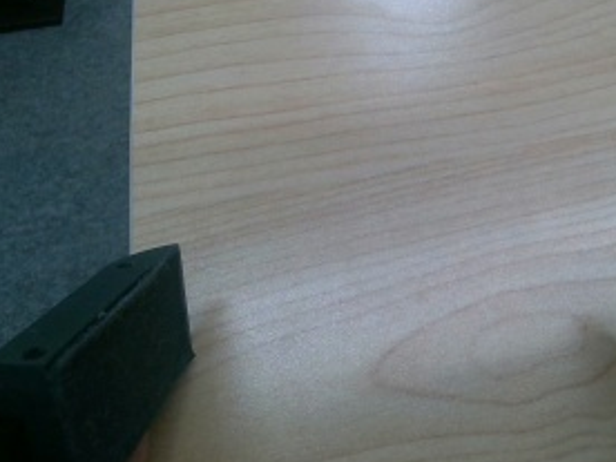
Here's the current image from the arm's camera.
distance camera point <61, 146>
Estimated at 101.4 centimetres.
distance camera point <146, 353>
Estimated at 7.6 centimetres.
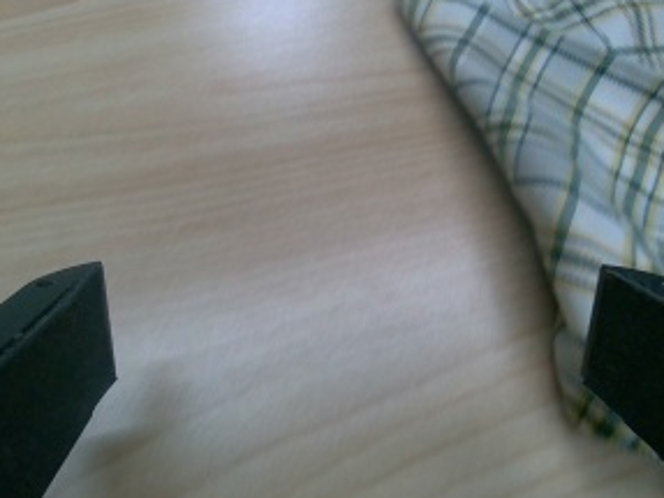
distance camera point <519, 195>
Estimated at 14.2 centimetres.
distance camera point <49, 144>
Estimated at 14.1 centimetres.
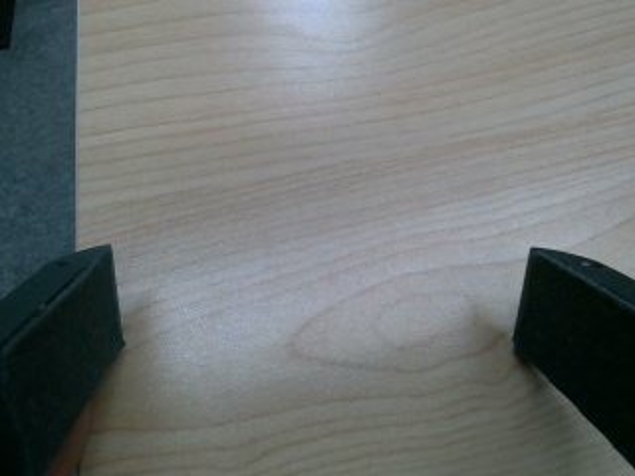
distance camera point <598, 308>
Estimated at 7.2 centimetres.
distance camera point <247, 207>
Estimated at 11.3 centimetres.
